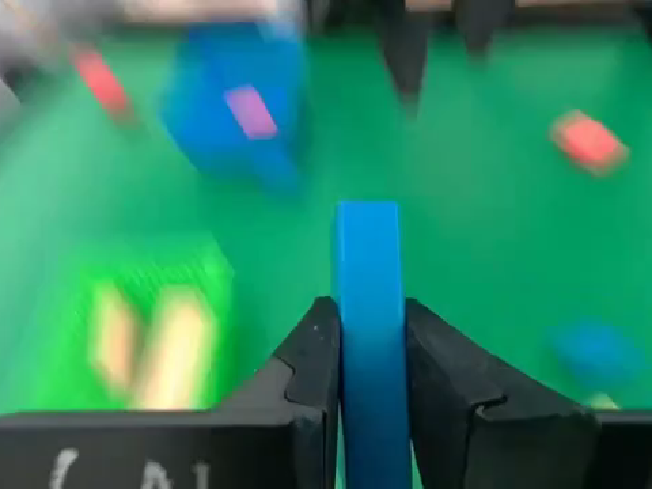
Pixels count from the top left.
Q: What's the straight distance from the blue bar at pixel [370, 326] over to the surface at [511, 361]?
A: Approximately 23.6 centimetres.
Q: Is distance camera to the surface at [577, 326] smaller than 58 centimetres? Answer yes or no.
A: Yes.
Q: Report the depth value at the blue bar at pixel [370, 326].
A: Approximately 8.9 centimetres.
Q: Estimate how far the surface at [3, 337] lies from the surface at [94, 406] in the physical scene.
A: Approximately 11.6 centimetres.
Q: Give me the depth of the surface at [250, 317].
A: Approximately 33.2 centimetres.
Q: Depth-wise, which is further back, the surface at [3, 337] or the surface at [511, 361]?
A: The surface at [3, 337].
